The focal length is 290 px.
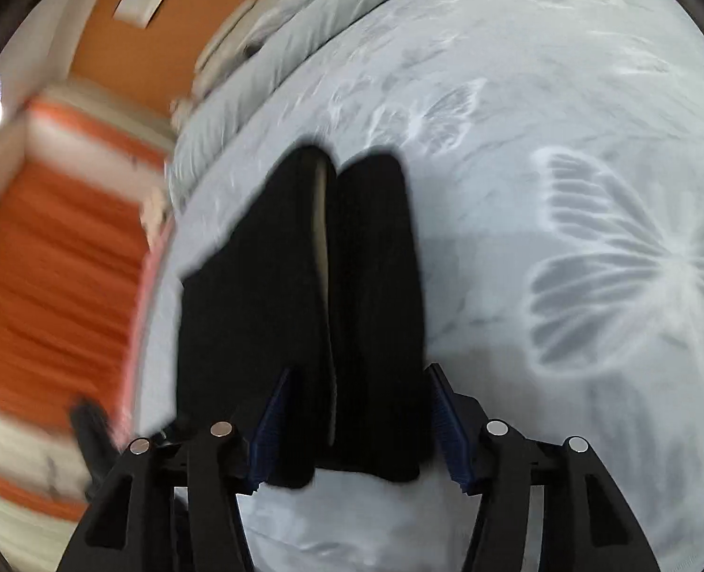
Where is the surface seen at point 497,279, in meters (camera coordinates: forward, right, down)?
(0.120, 0.065, -0.004)

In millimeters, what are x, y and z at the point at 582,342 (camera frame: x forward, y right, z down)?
(83, 87, 20)

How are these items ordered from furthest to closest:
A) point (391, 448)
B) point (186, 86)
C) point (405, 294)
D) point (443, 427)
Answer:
point (186, 86) > point (405, 294) > point (391, 448) > point (443, 427)

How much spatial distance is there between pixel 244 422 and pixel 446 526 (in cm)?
9.3

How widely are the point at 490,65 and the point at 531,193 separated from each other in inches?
5.70

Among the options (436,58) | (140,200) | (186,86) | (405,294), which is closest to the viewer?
(405,294)

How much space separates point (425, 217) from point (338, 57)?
51.8 cm

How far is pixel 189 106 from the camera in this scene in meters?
1.680

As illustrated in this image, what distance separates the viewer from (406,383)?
0.116 m

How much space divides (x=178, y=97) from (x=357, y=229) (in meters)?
2.559

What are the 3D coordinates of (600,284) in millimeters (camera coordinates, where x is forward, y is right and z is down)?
(84, 98, -2)

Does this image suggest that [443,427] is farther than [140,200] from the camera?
No

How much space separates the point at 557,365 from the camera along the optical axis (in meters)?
0.088

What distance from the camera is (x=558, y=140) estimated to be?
11.5cm

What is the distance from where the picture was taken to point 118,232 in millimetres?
1963

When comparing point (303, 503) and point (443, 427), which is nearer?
point (443, 427)

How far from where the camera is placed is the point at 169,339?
20.53 inches

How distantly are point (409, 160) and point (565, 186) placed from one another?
11.4 centimetres

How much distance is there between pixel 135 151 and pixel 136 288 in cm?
113.8

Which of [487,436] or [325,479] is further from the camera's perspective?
[325,479]

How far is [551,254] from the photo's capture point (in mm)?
104

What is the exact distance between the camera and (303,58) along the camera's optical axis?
68.2cm

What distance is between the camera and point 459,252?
14.0cm
